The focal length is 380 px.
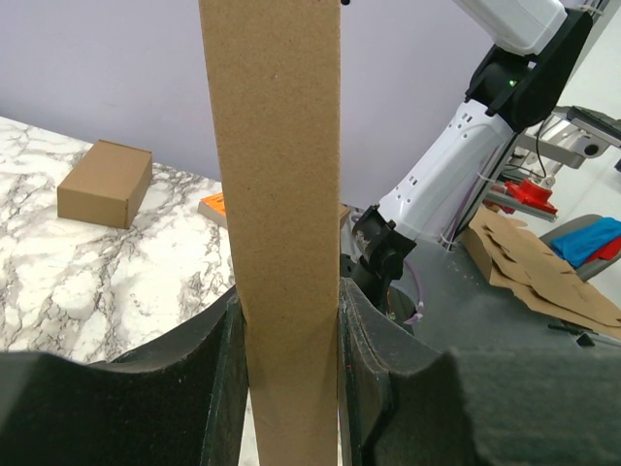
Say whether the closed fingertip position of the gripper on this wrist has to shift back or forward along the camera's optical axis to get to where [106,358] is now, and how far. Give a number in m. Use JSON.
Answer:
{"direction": "forward", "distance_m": 0.247}

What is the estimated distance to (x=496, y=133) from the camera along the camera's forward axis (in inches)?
18.59

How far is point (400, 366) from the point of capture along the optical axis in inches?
2.54

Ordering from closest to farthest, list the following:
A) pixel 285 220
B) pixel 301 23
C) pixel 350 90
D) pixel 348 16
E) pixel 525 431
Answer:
pixel 525 431 < pixel 301 23 < pixel 285 220 < pixel 348 16 < pixel 350 90

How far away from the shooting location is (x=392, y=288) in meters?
0.68

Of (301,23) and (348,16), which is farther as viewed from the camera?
(348,16)

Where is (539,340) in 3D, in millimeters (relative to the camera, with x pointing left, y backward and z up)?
(-421, -703, -191)

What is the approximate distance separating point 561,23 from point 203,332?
507 mm

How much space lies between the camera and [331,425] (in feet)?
0.44

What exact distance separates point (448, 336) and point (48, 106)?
87.7cm

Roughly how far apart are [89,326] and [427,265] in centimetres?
61.1

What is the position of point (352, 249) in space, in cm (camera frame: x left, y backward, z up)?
(-7.5, -74.1, -2.1)

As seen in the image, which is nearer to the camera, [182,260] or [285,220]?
[285,220]

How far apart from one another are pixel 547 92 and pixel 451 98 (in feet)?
1.06

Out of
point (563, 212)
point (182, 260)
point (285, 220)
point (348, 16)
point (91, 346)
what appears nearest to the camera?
point (285, 220)

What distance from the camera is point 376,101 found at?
755 mm

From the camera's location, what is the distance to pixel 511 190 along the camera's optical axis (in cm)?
142.7

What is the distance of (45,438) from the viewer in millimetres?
36

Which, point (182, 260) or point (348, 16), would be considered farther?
point (348, 16)

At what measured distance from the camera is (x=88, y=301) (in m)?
0.45

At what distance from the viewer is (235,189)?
0.319ft

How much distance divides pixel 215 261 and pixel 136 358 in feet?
1.73

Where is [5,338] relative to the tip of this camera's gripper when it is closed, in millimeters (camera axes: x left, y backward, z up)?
(303, -229, -82)

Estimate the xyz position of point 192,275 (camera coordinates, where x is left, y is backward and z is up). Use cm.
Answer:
(17.4, -54.3, -5.3)

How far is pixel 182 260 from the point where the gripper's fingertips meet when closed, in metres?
0.45

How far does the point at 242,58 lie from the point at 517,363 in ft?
0.26

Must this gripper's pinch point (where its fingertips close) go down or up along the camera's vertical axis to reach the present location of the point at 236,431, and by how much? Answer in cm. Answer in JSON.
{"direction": "down", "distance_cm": 3.6}
